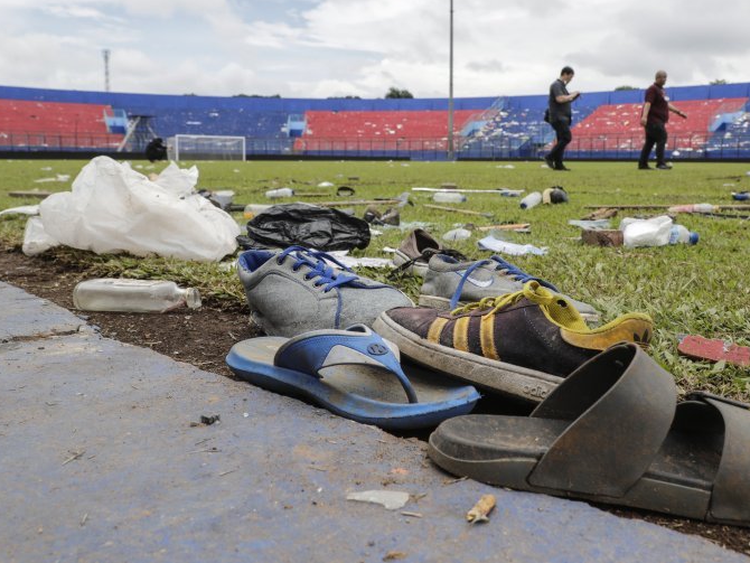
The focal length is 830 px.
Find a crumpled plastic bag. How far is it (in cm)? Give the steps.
Position in the image: (138, 215)
Edge pixels: (41, 202), (238, 228)
Size in the image = √((238 - 41)² + (228 - 202)²) = 199 px
Actual size ≈ 29.4 cm
Distance from the camera = focal length · actual size / size in the image = 830 · 29.4 / 199 = 122.6 cm
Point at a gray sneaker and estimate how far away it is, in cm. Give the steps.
Position in the image: (480, 283)
Edge pixels: (427, 277), (597, 310)
Size in the image = √((597 - 427)² + (310 - 277)²) = 173 px
Actual size ≈ 18.3 cm
Distance from the camera = focal length · actual size / size in the image = 830 · 18.3 / 173 = 87.8 cm
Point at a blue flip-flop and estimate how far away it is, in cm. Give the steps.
Position in the image: (352, 377)
Edge pixels: (231, 350), (472, 406)
Size in the image = √((472 - 231)² + (406 - 350)²) = 247 px
Actual size ≈ 19.1 cm
Distance from the camera = focal length · actual size / size in the image = 830 · 19.1 / 247 = 64.2 cm
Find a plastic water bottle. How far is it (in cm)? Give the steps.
Position in the image: (132, 296)
Edge pixels: (72, 294), (202, 300)
Size in the image = √((202 - 72)² + (300 - 294)²) = 130 px
Actual size ≈ 14.5 cm
Distance from the camera = focal length · actual size / size in the image = 830 · 14.5 / 130 = 92.6 cm
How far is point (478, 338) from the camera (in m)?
0.671
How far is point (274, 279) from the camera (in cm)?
81.6
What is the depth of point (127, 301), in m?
0.920
